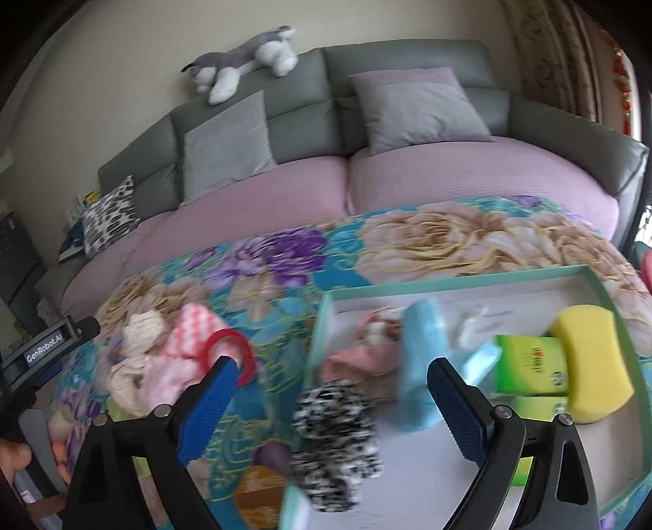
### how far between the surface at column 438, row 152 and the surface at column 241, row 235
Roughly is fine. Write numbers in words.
fifty-three centimetres

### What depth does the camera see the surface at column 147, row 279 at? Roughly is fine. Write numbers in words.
forty-three centimetres

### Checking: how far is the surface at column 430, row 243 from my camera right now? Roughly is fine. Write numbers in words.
twenty-nine centimetres

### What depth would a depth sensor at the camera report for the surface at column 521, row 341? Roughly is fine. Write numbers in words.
fifteen centimetres

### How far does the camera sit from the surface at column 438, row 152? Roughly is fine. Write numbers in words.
fifty-four centimetres

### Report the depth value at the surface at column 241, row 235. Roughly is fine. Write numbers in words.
forty-six centimetres

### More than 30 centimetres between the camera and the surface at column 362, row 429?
no

